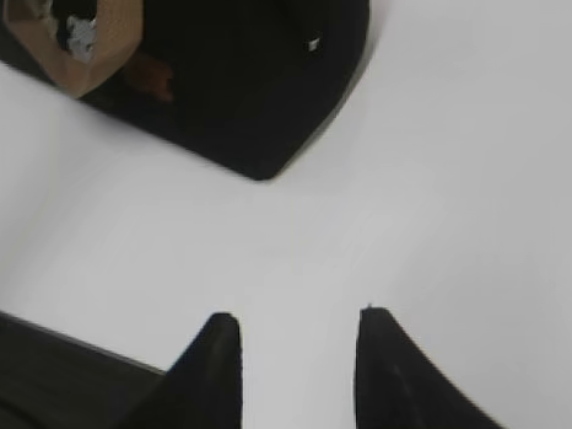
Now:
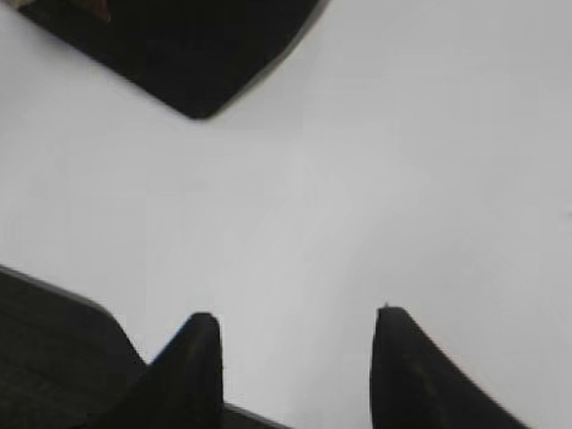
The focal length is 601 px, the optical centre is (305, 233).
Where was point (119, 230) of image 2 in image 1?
[192, 301]
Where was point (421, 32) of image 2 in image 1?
[472, 74]
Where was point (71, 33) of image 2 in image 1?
[133, 114]
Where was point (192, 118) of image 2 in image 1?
[256, 181]
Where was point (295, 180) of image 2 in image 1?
[359, 235]
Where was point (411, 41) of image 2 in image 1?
[463, 84]
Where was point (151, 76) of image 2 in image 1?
[211, 148]
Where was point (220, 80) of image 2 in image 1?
[277, 145]
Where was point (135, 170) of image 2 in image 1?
[202, 239]
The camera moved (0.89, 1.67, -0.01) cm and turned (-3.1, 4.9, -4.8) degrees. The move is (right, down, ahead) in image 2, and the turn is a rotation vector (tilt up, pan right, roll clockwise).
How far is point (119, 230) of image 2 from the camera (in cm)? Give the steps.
Match in image 1: (192, 301)
Lens distortion: small
Without the rotation = (192, 301) rotated by (3.1, -4.9, 4.8) degrees = (134, 257)
Shift in y = 257 - 230 = 27 px
Pixels from centre = 257 - 233 = 24 px
Depth = (focal length * move down - pixels from centre * move ahead) / shift = (601 * 1.67 - 24 * (-0.01)) / 27 = (1003.67 - (-0.24)) / 27 = 1003.91 / 27 = 37.2 cm
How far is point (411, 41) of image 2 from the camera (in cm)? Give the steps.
Match in image 1: (463, 84)
Lens distortion: small
Without the rotation = (463, 84) rotated by (3.1, -4.9, 4.8) degrees = (424, 64)
Shift in y = 64 - 41 = 23 px
Pixels from centre = 64 - 233 = -169 px
Depth = (focal length * move down - pixels from centre * move ahead) / shift = (601 * 1.67 - (-169) * (-0.01)) / 23 = (1003.67 - 1.69) / 23 = 1001.98 / 23 = 43.6 cm
